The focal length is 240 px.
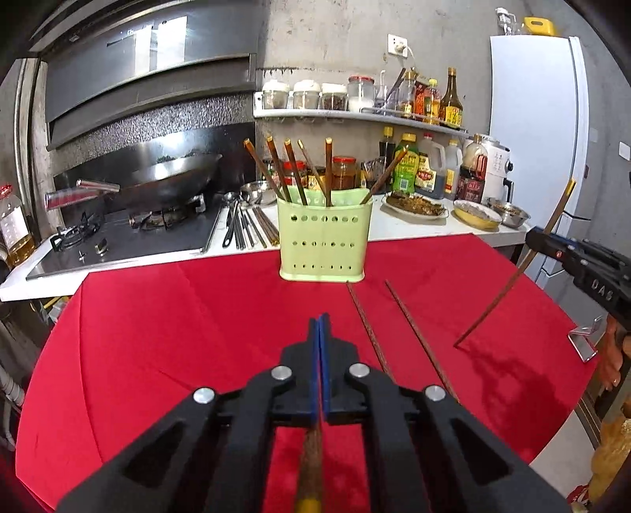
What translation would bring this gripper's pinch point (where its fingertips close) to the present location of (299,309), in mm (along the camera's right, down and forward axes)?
(-22, 27, 208)

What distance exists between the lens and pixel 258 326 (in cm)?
30.9

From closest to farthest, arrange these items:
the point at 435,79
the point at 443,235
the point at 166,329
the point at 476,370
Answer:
the point at 476,370 < the point at 166,329 < the point at 443,235 < the point at 435,79

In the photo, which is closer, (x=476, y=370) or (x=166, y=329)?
(x=476, y=370)

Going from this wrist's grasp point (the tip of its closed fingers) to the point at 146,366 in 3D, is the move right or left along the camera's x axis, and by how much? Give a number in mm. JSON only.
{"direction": "left", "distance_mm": 212}

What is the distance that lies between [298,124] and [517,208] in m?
0.92

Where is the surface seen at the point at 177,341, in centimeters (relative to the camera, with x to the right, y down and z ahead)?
(-18.3, 10.0, 27.4)

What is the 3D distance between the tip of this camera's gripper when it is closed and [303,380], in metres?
0.06

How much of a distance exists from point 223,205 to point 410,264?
570mm

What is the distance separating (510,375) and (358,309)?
24.6 centimetres

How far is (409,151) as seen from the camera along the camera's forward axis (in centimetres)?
79.0

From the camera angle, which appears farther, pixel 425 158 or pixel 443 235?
pixel 425 158

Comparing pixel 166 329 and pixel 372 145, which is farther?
pixel 372 145

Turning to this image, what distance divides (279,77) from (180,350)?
0.82 metres

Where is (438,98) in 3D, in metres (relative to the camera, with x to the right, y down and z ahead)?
(0.463, -0.627, 0.665)

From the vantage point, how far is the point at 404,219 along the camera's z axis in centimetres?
65.1

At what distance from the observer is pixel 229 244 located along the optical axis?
1.653 ft

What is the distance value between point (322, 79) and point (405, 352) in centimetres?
84.1

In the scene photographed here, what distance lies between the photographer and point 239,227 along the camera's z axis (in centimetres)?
57.2

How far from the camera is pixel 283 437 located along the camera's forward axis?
186 millimetres

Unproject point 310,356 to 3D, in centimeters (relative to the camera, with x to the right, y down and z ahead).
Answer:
(-0.2, 3.3, 8.5)

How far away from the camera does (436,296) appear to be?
0.36 metres

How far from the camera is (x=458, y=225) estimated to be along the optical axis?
0.65 metres

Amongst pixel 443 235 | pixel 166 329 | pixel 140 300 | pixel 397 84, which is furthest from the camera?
pixel 397 84

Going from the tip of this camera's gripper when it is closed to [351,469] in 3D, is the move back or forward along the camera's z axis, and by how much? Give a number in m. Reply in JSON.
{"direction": "forward", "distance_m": 0.028}

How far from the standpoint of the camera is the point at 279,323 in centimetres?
31.5

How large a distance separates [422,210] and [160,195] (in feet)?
2.27
